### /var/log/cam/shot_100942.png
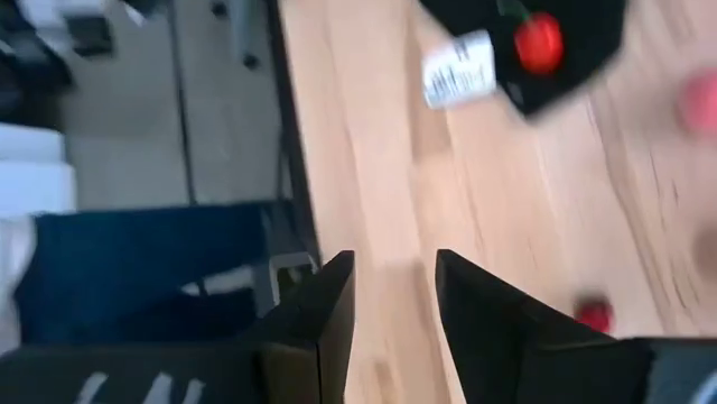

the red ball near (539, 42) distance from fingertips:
17 cm
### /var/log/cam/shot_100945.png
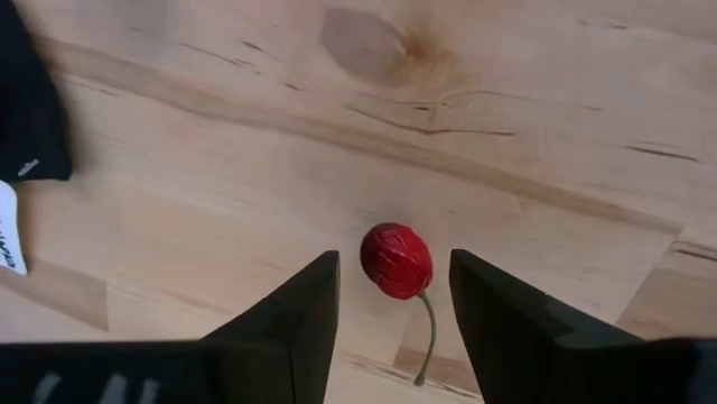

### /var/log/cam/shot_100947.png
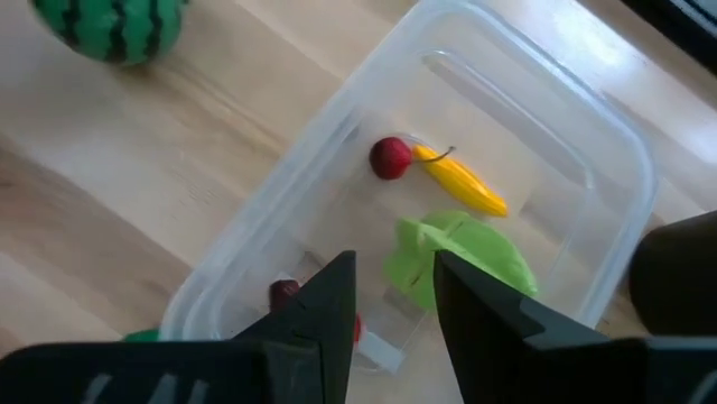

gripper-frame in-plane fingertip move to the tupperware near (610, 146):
right: 15 cm; up: 1 cm
